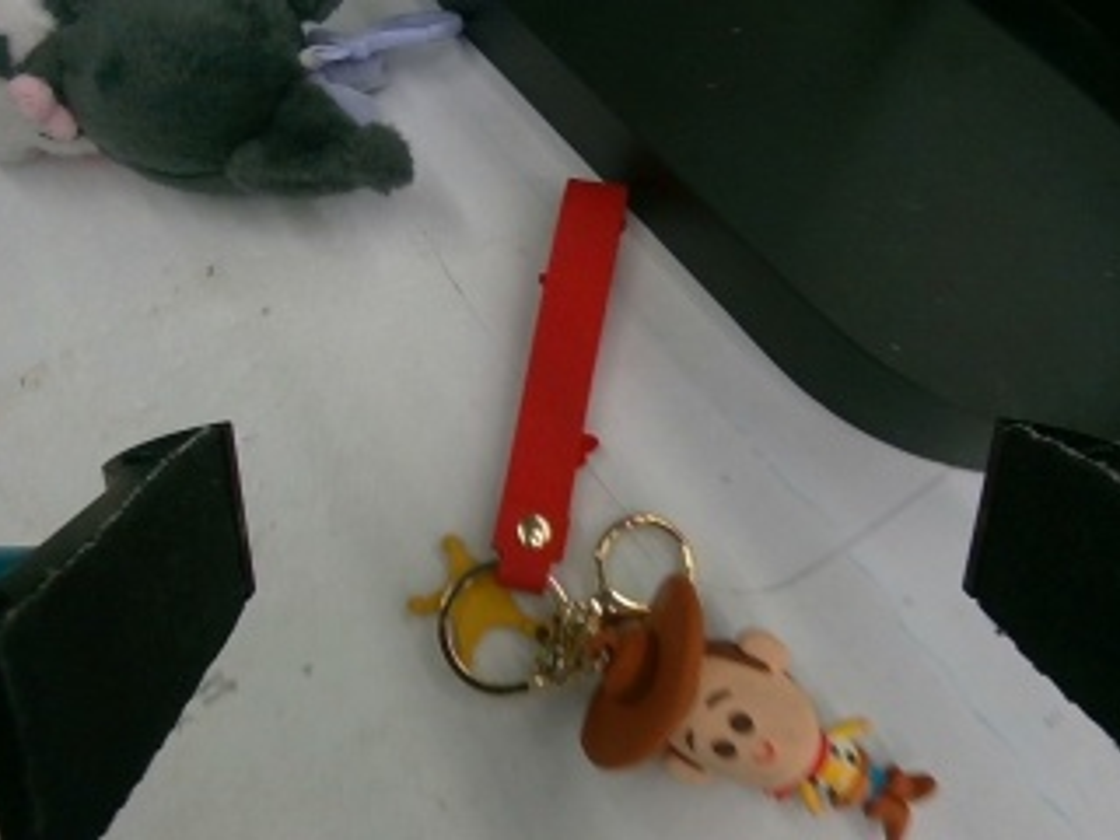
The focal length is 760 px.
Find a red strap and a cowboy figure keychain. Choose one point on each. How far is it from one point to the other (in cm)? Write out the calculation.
Red strap: at (554, 442), depth ≈ 17.7 cm
Cowboy figure keychain: at (701, 708), depth ≈ 14.3 cm
Gap across the image ≈ 5.6 cm
Depth gap = 17.7 - 14.3 = 3.4 cm
Straight-line distance = sqrt(gap across the image^2 + depth gap^2) = sqrt(5.6^2 + 3.4^2) = 6.6 cm
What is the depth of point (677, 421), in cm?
19.0
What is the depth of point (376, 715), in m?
0.168
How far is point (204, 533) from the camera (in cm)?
8.1
